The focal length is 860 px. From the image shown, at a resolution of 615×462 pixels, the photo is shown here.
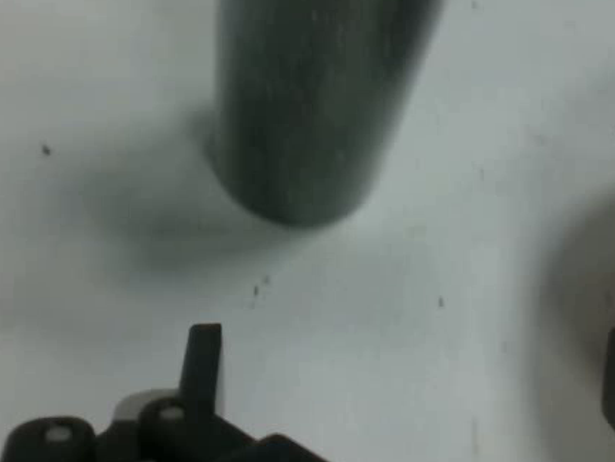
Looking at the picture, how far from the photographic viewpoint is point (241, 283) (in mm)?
304

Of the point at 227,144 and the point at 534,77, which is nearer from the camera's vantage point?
the point at 227,144

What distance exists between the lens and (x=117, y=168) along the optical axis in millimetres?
318

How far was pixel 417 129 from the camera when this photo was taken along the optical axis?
33.9 centimetres

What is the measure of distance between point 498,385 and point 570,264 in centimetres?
5.5

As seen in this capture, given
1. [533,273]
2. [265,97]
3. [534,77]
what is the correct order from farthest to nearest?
[534,77] → [533,273] → [265,97]

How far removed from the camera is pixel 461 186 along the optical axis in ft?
1.083

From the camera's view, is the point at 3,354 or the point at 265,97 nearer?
the point at 265,97

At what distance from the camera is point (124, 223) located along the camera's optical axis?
12.18 inches

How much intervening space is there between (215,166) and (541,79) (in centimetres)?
13.9

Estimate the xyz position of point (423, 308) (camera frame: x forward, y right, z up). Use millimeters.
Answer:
(308, 41, -27)

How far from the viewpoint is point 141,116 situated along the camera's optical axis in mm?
329

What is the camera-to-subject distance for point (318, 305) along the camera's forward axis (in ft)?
0.997

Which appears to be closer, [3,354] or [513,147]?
[3,354]

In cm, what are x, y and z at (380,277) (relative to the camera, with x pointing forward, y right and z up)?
(31.1, 2.6, -1.7)

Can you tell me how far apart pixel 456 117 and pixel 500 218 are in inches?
1.79

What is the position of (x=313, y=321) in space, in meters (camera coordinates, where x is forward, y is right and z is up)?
(0.301, 0.002, -0.032)

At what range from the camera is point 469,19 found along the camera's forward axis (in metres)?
0.364

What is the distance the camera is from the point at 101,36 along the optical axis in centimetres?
34.2

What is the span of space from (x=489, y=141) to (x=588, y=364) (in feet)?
0.299

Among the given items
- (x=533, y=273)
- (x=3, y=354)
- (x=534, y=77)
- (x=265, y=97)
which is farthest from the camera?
(x=534, y=77)

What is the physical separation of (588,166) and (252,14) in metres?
0.173

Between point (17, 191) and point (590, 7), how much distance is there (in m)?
0.248
